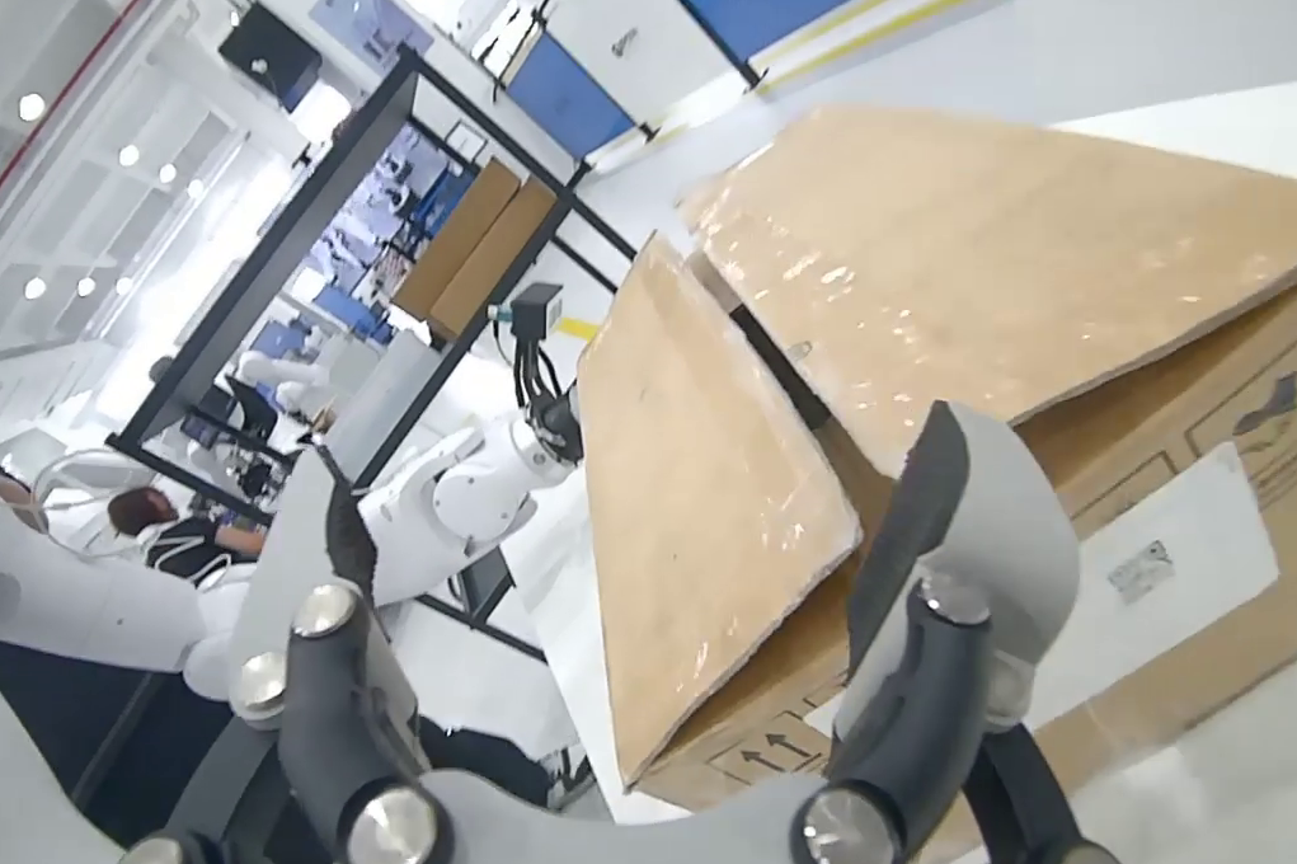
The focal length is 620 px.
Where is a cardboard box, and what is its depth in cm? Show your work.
Pixel: (496, 183)
Opposite edges: (407, 312), (506, 167)
Apparent span = sqrt((506 - 407)**2 + (312 - 167)**2) = 176 px
Physical span ~ 29.3 cm
Depth = focal length * physical span / apparent span = 620 * 29.3 / 176 = 103.2 cm
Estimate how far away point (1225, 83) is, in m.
1.06
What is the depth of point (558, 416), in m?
0.52
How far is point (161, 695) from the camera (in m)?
0.77
